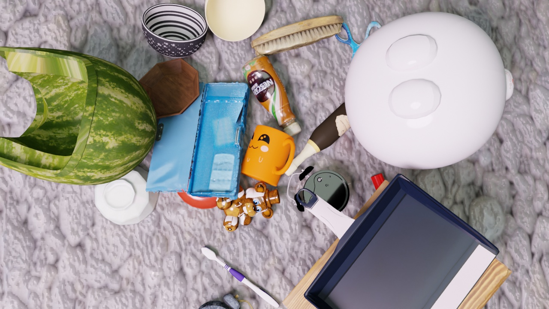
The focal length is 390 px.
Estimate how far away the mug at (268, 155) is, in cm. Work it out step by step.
Opposite edges: (279, 130), (259, 181)
Real size parallel to the image plane ~ 10.3 cm
Size in the image = sqrt((279 - 259)**2 + (181 - 130)**2) = 55 px
Depth = focal length * real size / size in the image = 390 * 10.3 / 55 = 73.0 cm
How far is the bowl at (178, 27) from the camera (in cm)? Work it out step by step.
Opposite edges: (142, 28), (207, 28)
Real size parallel to the image plane ~ 12.7 cm
Size in the image = 207 - 142 = 65 px
Depth = focal length * real size / size in the image = 390 * 12.7 / 65 = 76.2 cm
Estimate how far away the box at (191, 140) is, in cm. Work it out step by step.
Opposite edges: (200, 84), (200, 196)
Real size parallel to the image plane ~ 21.2 cm
Size in the image = 196 - 84 = 112 px
Depth = focal length * real size / size in the image = 390 * 21.2 / 112 = 73.8 cm
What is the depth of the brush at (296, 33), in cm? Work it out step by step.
Opposite edges: (252, 47), (343, 21)
Real size parallel to the image plane ~ 19.1 cm
Size in the image = sqrt((343 - 252)**2 + (47 - 21)**2) = 95 px
Depth = focal length * real size / size in the image = 390 * 19.1 / 95 = 78.4 cm
